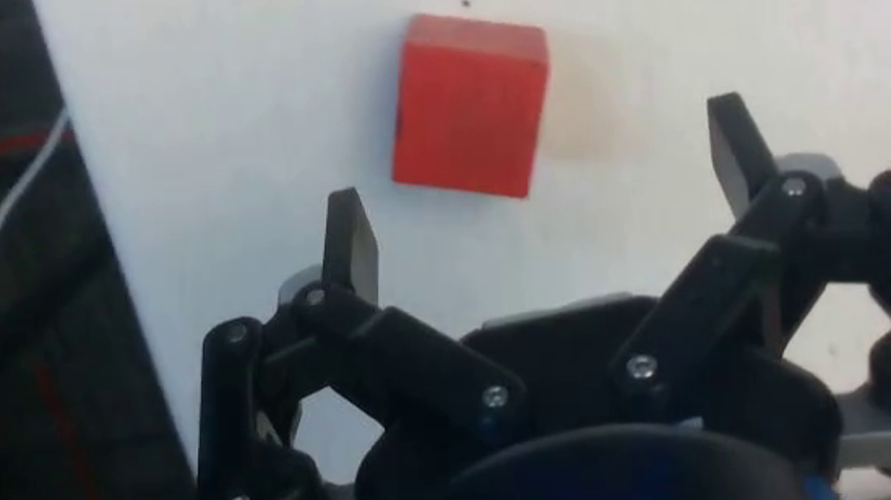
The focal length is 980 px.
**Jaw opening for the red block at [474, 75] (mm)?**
~47 mm

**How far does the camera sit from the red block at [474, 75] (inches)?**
~12.8 in

